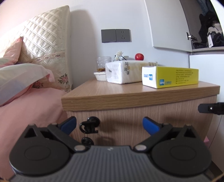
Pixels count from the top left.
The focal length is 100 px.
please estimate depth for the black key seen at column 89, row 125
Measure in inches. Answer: 6.2
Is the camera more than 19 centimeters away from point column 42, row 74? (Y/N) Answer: Y
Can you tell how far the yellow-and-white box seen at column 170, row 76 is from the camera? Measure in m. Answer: 0.173
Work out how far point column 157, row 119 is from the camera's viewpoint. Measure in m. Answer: 0.180
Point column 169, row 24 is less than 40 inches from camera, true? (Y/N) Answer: Y
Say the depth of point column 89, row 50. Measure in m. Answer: 0.549
